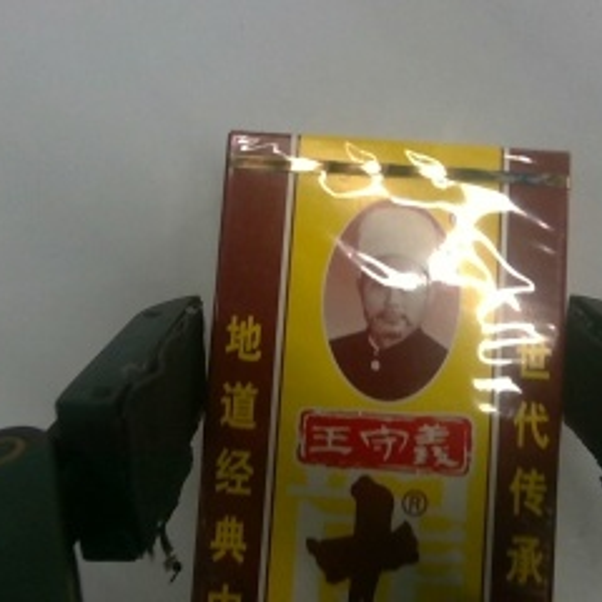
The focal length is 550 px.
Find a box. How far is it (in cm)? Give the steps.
Pixel: (377, 485)
Edge pixels: (210, 365), (559, 384)
Size in the image = sqrt((559 - 210)^2 + (384 - 365)^2) = 350 px
Real size ≈ 5.1 cm
Distance = focal length * real size / size in the image = 550 * 5.1 / 350 = 8.0 cm
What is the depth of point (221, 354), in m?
0.08
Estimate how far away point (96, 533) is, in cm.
6.5
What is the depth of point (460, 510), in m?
0.08
